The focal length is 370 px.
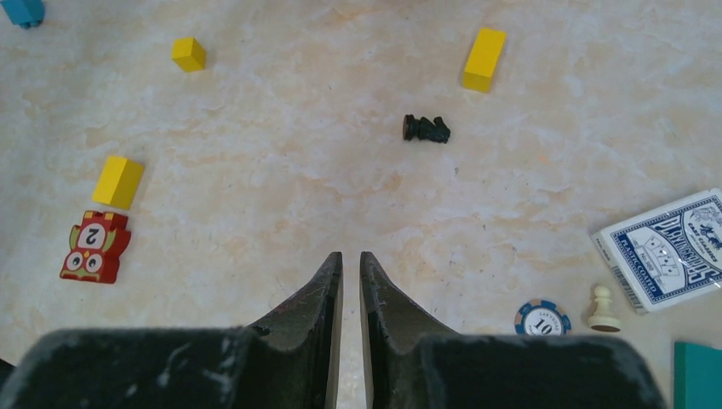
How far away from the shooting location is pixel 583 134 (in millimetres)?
320

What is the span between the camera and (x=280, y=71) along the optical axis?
40.0 cm

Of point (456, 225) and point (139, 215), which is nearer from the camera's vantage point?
point (456, 225)

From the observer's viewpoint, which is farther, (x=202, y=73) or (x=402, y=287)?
(x=202, y=73)

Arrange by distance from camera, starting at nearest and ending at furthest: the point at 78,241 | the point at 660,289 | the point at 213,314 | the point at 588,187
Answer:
the point at 660,289 → the point at 588,187 → the point at 213,314 → the point at 78,241

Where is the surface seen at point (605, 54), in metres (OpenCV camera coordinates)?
(0.227, -0.142, 0.337)

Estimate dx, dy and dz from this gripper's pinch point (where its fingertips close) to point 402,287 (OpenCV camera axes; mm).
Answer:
(39, 47, 162)

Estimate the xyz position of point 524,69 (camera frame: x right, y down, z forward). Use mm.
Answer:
(156, -131, 348)

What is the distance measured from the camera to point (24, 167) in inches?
16.86

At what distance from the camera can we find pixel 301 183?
356 millimetres

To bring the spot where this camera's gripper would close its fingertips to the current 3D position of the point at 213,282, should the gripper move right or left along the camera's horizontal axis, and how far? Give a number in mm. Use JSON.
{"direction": "left", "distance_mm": 135}

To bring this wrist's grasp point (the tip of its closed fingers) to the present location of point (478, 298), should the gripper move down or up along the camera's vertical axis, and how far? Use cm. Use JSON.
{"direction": "down", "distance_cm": 5.4}

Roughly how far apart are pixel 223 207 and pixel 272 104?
120 millimetres

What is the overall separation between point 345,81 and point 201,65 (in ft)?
0.562

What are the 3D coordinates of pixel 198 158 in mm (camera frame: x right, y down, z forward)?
(-171, -52, 387)

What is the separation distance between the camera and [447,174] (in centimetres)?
33.2

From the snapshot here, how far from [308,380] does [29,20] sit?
66.6cm

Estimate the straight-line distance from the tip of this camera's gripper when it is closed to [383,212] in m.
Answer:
0.186

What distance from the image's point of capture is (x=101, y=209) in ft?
1.285

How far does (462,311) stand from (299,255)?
14.9 centimetres

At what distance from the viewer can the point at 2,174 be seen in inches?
16.99

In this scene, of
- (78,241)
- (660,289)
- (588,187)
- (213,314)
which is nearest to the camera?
(660,289)

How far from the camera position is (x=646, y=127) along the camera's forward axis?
311 mm

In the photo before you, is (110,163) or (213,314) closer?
(213,314)

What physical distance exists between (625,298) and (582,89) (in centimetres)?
18.5

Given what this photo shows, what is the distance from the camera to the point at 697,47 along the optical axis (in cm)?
32.3

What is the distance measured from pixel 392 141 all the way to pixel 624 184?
19.9cm
